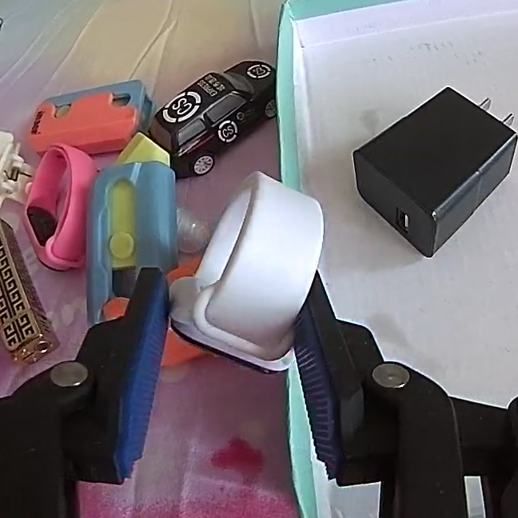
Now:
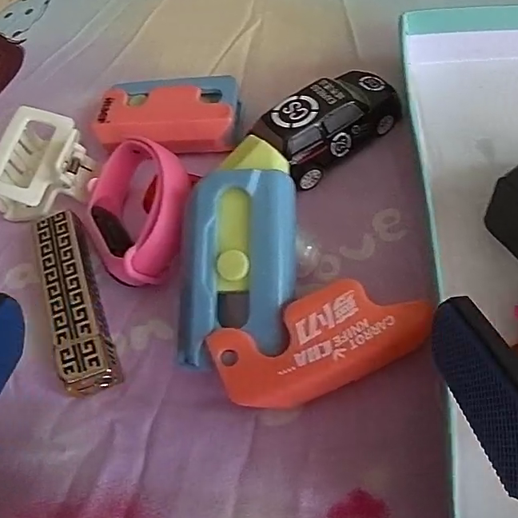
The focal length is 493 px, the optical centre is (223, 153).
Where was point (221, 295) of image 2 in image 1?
[115, 271]
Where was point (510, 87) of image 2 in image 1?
[400, 57]
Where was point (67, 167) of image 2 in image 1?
[7, 175]
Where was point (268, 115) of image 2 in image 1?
[160, 112]
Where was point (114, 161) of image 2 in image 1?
[43, 167]
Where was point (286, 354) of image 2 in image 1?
[169, 318]
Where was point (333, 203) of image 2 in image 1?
[222, 184]
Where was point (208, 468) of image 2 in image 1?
hidden
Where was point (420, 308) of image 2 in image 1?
hidden
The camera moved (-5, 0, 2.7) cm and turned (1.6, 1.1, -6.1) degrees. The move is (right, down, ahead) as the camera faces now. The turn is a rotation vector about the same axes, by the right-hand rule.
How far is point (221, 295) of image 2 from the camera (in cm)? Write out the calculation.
In image 1: (115, 271)
Lens distortion: small
With the camera's turn undone = (115, 271) rotated by (-1.6, -1.1, 6.1) degrees = (91, 273)
Parallax in x = 91 − 221 = -130 px
Pixels from centre = 91 − 223 = -132 px
Depth = (focal length × move right − pixels from centre × move ahead) ÷ parallax = (493 × (-5) − (-132) × 2.7) ÷ (-130) = (-2465 − (-356.4)) ÷ (-130) = -2108.6 ÷ (-130) = 16.2 cm
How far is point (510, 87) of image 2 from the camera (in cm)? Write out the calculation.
In image 1: (400, 57)
Lens distortion: too large to triangulate
Depth by eye ≈ 20.7 cm
